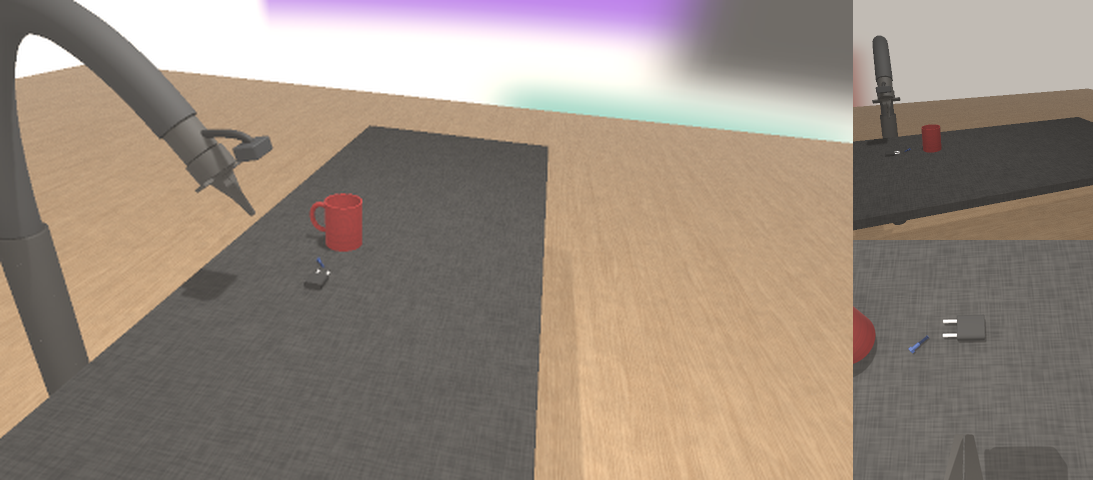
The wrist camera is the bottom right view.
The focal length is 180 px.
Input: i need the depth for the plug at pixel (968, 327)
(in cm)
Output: 22.5 centimetres
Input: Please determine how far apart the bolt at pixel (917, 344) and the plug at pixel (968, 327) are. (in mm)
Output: 67 millimetres
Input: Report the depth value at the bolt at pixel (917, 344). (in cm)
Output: 22.9 centimetres
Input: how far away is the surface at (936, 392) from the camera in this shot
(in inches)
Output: 8.7 inches
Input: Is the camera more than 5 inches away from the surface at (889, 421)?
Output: yes
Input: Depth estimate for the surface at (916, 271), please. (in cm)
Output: 26.1 centimetres
